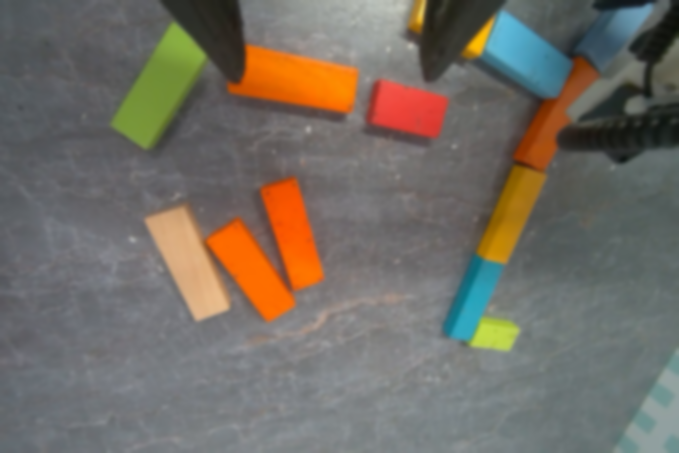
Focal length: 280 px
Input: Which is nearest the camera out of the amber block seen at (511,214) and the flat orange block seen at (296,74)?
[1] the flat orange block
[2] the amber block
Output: [1]
